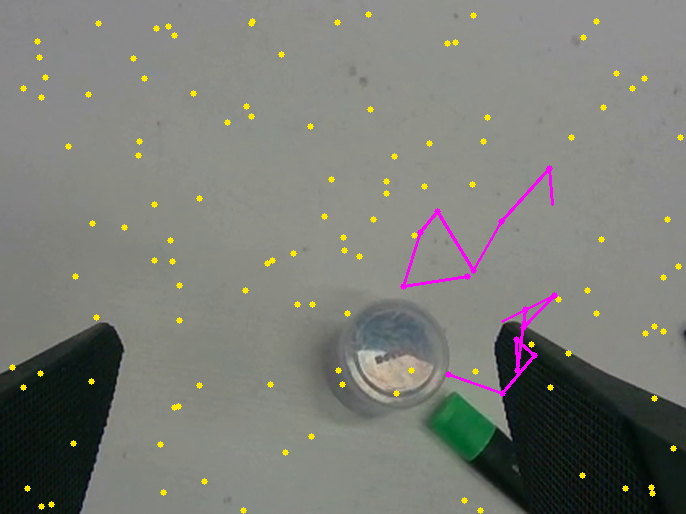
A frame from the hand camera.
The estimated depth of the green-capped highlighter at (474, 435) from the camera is 0.366 m.
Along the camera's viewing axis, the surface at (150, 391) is 0.355 m out.
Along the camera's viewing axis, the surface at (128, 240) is 0.379 m out.
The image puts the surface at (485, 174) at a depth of 0.440 m.
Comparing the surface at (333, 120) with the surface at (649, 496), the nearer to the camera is the surface at (649, 496).
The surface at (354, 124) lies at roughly 0.432 m from the camera.
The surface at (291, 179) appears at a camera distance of 0.411 m.
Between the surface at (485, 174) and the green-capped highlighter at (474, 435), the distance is 0.178 m.
